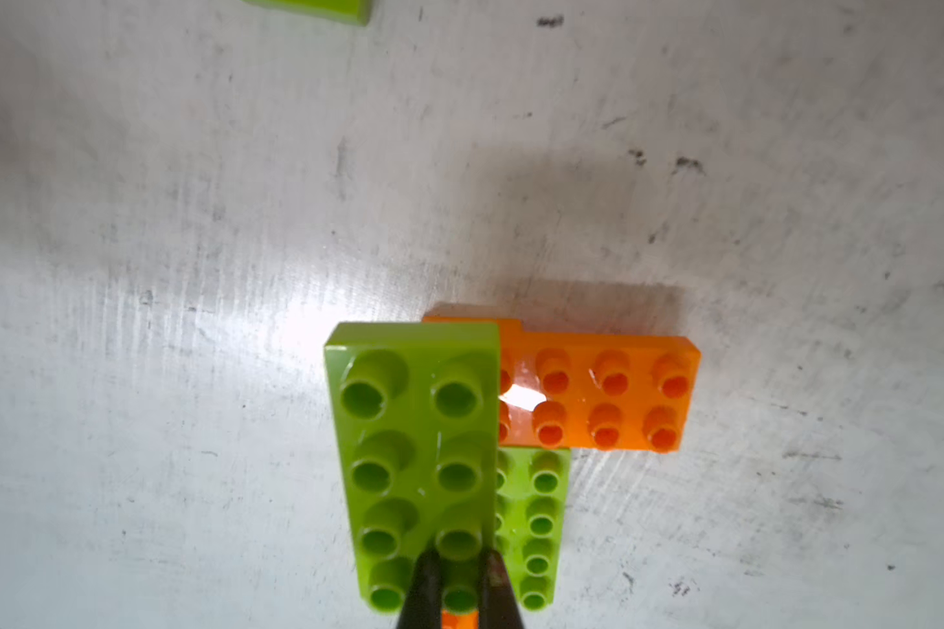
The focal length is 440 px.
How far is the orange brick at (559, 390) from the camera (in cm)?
12.2
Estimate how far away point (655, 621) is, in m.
0.191
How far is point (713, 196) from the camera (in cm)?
13.0
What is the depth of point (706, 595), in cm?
18.5
